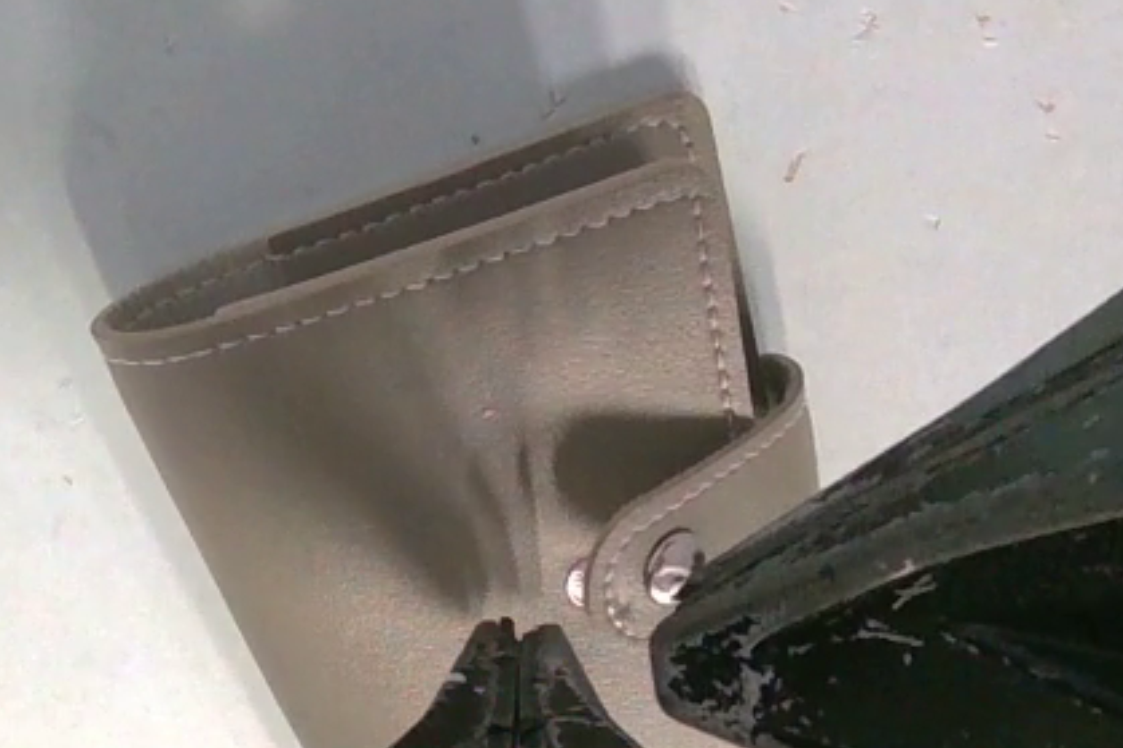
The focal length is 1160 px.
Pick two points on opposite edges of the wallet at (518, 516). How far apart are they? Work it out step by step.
True span ≈ 8.2 cm
Edges: (236, 618), (806, 412)
Span in the image = √((806 − 236)² + (618 − 412)²) = 606 px
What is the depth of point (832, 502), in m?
0.10
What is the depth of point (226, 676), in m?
0.17
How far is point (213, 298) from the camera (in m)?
0.14
